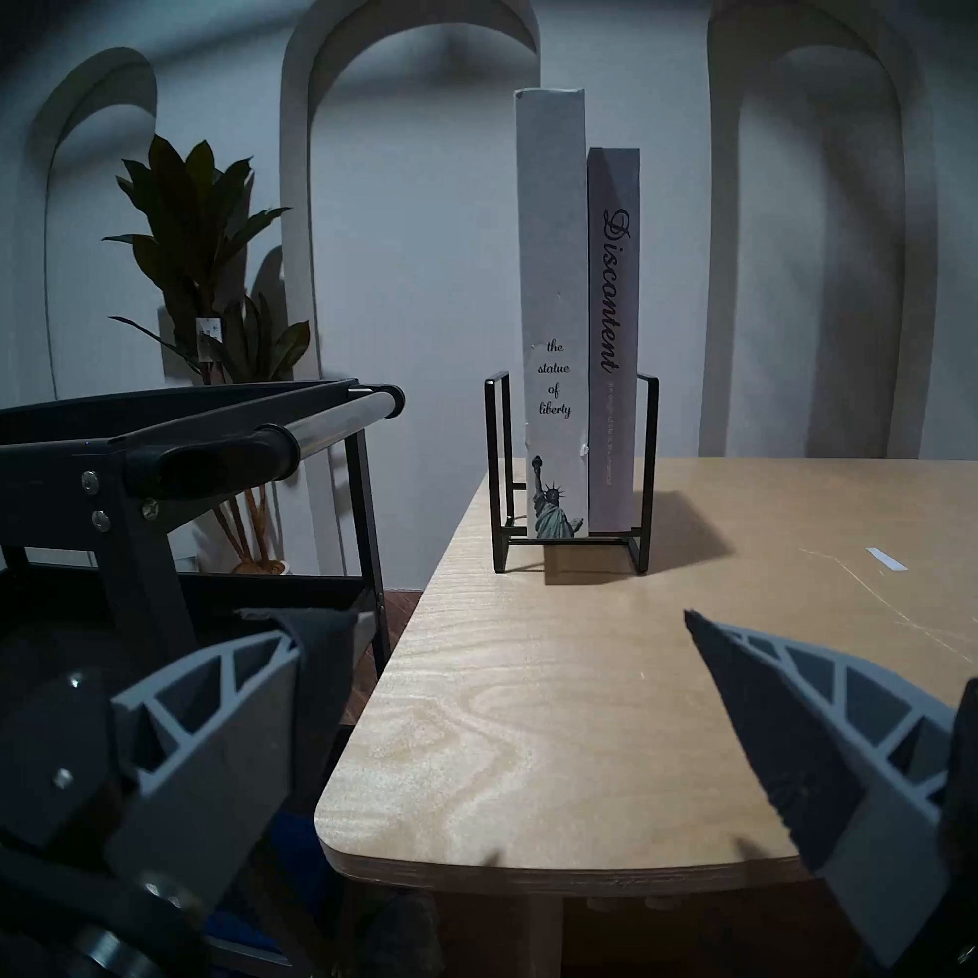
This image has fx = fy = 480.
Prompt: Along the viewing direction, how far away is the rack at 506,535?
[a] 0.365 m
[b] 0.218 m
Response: [a]

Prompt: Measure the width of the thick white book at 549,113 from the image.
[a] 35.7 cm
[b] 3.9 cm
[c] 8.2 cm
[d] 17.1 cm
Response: [b]

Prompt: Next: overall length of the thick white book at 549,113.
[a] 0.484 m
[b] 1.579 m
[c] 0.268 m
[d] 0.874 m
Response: [c]

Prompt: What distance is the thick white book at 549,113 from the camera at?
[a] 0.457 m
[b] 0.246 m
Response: [b]

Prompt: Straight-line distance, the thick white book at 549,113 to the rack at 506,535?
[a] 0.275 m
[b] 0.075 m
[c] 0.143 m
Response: [a]

